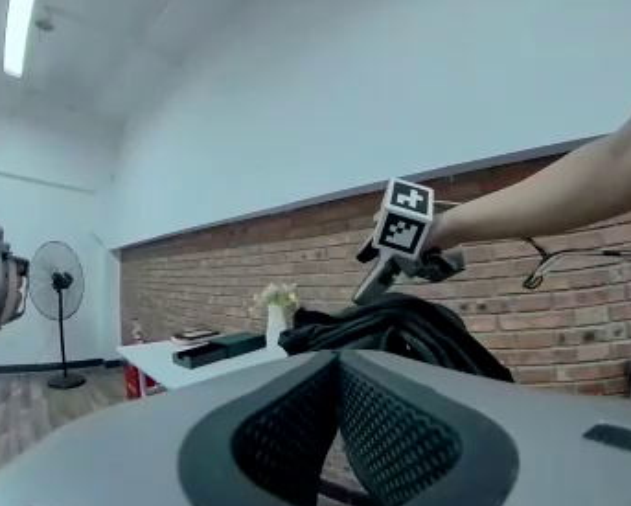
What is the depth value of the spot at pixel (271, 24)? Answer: 1409 mm
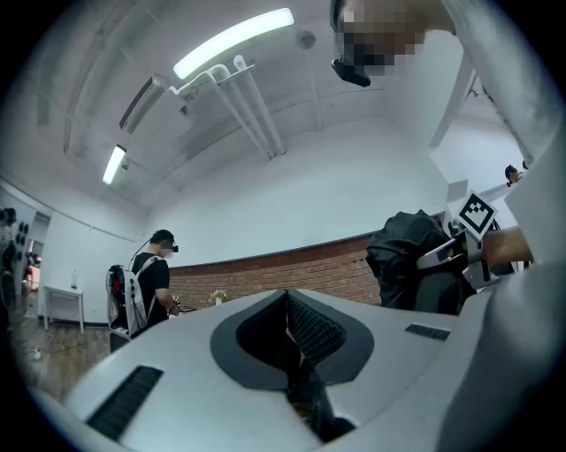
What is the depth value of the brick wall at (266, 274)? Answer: 1437 mm
